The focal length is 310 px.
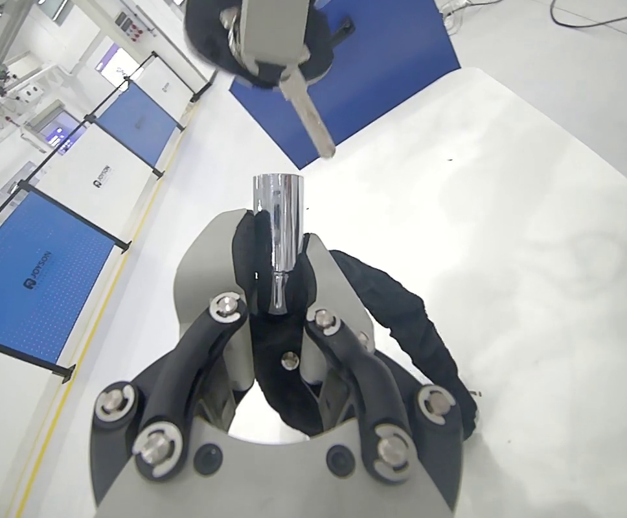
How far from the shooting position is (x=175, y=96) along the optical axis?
16.694ft

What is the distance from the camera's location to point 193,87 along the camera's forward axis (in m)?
5.533

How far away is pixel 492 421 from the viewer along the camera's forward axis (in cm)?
27.0

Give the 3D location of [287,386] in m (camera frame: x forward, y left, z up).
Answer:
(0.111, 0.009, -0.045)

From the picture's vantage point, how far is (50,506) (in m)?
1.525

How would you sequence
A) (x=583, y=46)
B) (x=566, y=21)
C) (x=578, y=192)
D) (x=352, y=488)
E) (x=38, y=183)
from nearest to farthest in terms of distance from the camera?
(x=352, y=488), (x=578, y=192), (x=583, y=46), (x=566, y=21), (x=38, y=183)

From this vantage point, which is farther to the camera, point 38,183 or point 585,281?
point 38,183

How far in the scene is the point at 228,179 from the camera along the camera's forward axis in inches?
98.91

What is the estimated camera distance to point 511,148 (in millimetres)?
403

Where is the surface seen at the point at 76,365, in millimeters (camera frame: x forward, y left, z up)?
(2352, 1945, -893)

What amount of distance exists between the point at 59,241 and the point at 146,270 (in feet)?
3.195

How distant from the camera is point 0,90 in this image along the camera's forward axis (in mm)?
3990

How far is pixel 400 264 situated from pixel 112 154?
4288 millimetres

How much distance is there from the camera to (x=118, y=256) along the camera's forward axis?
317.1 cm

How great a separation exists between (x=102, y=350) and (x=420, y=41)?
8.805 feet

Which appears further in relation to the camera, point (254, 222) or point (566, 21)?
point (566, 21)

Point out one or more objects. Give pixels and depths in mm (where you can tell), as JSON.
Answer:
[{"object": "key", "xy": [307, 116]}, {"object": "lock", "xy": [276, 218], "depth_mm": 110}]

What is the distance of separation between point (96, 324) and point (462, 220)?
3.093 meters
